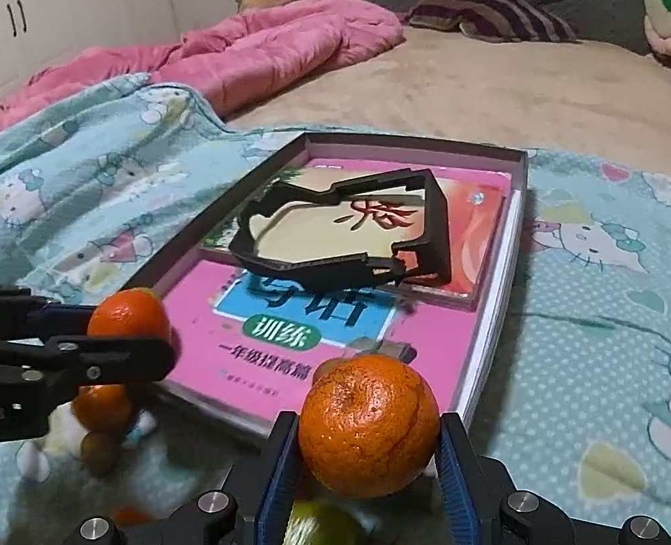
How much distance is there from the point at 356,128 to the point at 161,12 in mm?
2836

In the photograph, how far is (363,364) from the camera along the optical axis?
4.41 inches

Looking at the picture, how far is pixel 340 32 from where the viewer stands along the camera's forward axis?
910mm

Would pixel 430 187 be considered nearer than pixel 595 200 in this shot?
Yes

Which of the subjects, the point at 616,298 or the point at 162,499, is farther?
the point at 616,298

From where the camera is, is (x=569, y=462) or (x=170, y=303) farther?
(x=170, y=303)

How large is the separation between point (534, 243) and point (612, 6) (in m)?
1.78

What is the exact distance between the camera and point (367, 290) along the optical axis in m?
0.26

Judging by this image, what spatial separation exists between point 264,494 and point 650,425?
181mm

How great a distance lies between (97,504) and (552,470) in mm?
227

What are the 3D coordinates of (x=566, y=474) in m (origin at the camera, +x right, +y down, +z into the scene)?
(0.097, 0.085, 0.139)

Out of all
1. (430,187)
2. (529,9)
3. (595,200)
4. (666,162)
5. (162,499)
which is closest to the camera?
(162,499)

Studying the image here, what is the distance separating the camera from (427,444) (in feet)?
0.32

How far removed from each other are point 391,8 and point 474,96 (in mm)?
1509

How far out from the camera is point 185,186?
1.411 ft

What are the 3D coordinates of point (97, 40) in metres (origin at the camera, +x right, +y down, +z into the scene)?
(-1.535, -1.509, 1.998)

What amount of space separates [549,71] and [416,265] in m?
0.79

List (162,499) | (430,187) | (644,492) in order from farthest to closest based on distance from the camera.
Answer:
1. (430,187)
2. (162,499)
3. (644,492)

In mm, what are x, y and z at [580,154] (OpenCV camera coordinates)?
(245, -127, 354)

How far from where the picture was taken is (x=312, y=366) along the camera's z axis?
0.710 feet

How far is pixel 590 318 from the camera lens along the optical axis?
20.7 cm

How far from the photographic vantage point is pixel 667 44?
97.6cm

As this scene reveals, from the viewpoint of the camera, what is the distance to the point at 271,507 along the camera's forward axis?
0.07 metres
